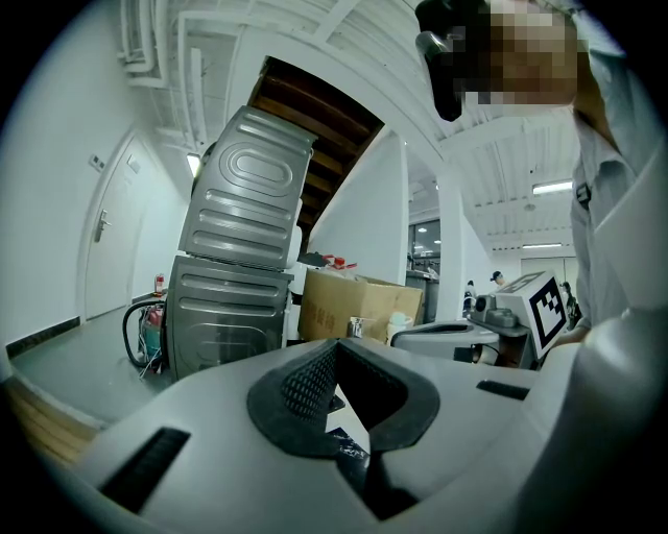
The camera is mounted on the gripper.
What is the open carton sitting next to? The stacked grey metal appliances
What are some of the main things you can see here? Stacked grey machines, cardboard box, door, stairs, person, black-and-white marker
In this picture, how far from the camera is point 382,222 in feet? 4.4 ft
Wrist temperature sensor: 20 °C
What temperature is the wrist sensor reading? The wrist sensor reads 20 °C.
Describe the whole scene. This is a wide-angle view of a white-walled indoor space with pipes and lights on the ceiling. Two grey metal appliances are stacked near a staircase, with a cardboard box beside them and a closed door to the left. A person in a light shirt stands on the right, near a box with a black-and-white square marker.
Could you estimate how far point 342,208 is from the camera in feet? 6.4 ft
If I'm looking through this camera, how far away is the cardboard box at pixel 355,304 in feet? 2.1 ft
